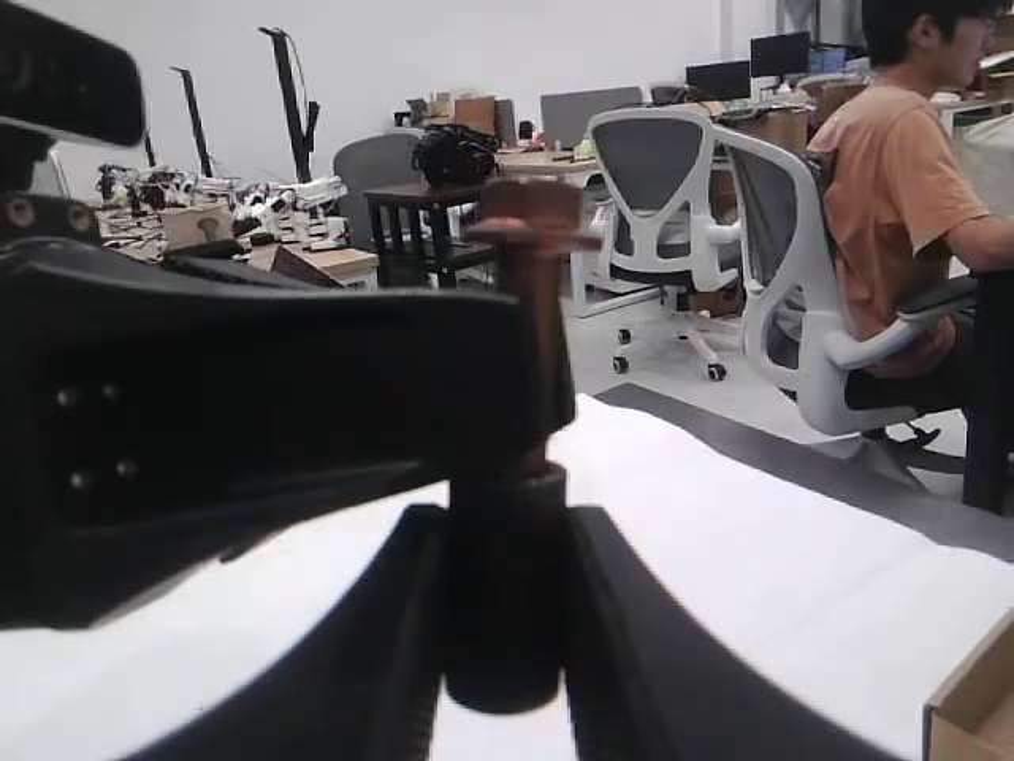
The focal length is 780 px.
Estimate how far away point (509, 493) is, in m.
0.11
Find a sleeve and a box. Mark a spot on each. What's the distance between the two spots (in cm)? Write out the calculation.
Sleeve: at (935, 197), depth ≈ 130.8 cm
Box: at (970, 714), depth ≈ 39.9 cm
Gap across the image ≈ 64.6 cm
Depth gap = 130.8 - 39.9 = 90.9 cm
Distance = √(gap across the image² + depth gap²) = √(64.6² + 90.9²) = 111.5 cm
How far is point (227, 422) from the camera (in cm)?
11.5
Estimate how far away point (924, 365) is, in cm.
159.5
